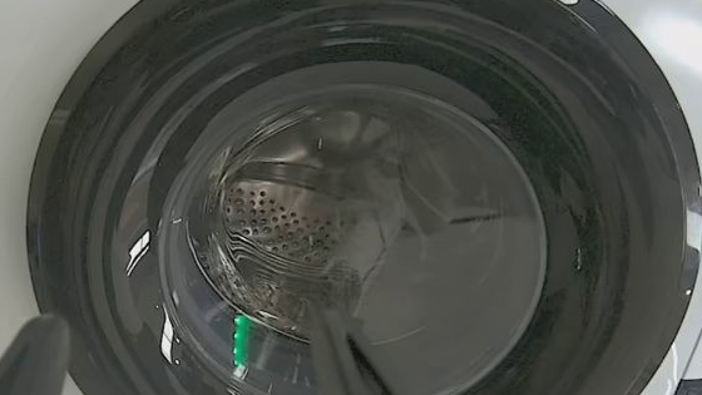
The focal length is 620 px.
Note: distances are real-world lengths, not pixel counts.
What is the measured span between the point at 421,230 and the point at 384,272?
0.160ft

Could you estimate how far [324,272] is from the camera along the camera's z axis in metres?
0.538

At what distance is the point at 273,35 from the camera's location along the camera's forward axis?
14.98 inches

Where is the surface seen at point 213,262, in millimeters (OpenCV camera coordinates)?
(-116, 57, 516)

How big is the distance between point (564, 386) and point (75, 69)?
0.413 m

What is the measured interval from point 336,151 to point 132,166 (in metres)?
0.162

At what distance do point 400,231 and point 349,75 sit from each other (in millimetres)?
150

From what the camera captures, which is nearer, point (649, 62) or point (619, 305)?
point (649, 62)

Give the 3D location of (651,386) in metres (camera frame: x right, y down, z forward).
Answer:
(0.228, 0.149, 0.534)

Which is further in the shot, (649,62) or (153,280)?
(153,280)

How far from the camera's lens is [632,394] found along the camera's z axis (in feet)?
1.591

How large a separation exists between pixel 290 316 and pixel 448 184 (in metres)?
0.179

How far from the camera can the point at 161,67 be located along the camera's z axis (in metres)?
0.376

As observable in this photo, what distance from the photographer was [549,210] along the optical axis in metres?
0.463

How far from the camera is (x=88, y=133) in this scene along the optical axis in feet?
1.274

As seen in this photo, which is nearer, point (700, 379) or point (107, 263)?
point (107, 263)

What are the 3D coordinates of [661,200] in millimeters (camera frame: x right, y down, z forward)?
(182, 3, 421)

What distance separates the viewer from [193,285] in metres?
0.508

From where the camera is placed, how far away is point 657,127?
39.9 centimetres

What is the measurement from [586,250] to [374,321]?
17.2 centimetres

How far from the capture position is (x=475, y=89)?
0.419m
